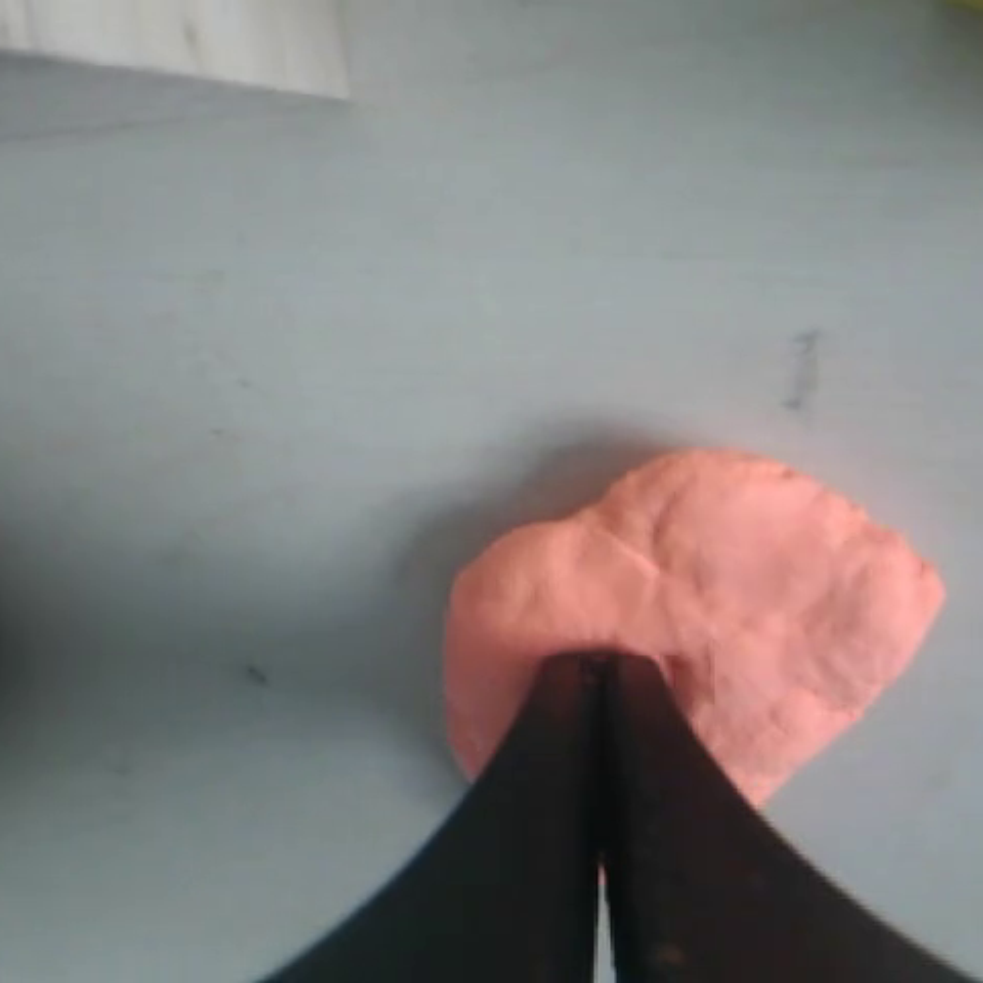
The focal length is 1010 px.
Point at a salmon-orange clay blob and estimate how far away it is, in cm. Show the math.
Position in the image: (719, 564)
Endpoints: (451, 599), (918, 643)
Span in the image = sqrt((918 - 451)^2 + (643 - 599)^2) = 469 px
Actual span ≈ 5.6 cm
Distance from the camera = focal length * actual span / span in the image = 1010 * 5.6 / 469 = 12.1 cm
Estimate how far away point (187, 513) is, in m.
0.139
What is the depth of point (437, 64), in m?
0.119
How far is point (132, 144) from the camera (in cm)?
12.7
